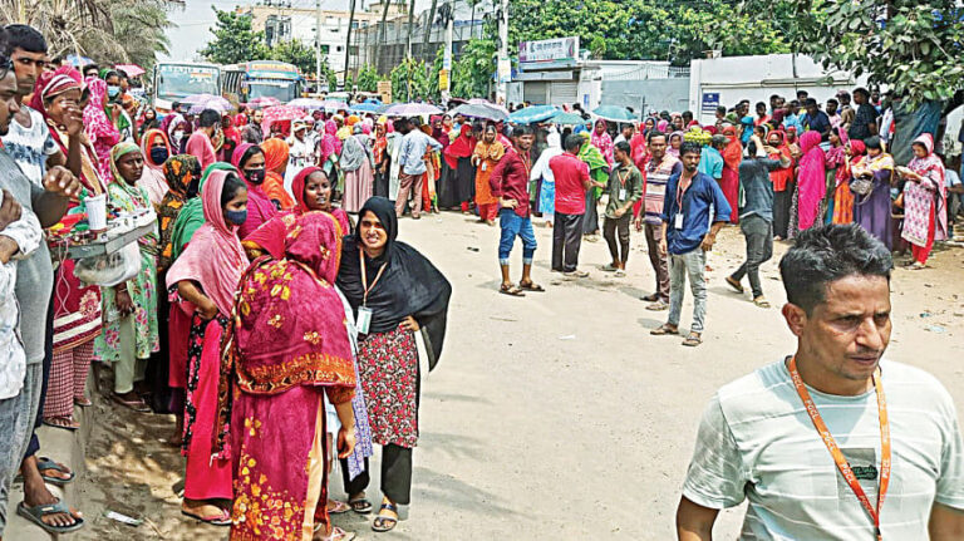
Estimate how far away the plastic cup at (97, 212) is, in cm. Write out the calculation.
Endpoints: (94, 195), (100, 231)
Physical span: about 14.3 cm
Apparent span = sqrt((100 - 94)^2 + (231 - 195)^2) = 36 px
Focal length: about 960 px
Distance from the camera = focal length * physical span / apparent span = 960 * 14.3 / 36 = 381.3 cm
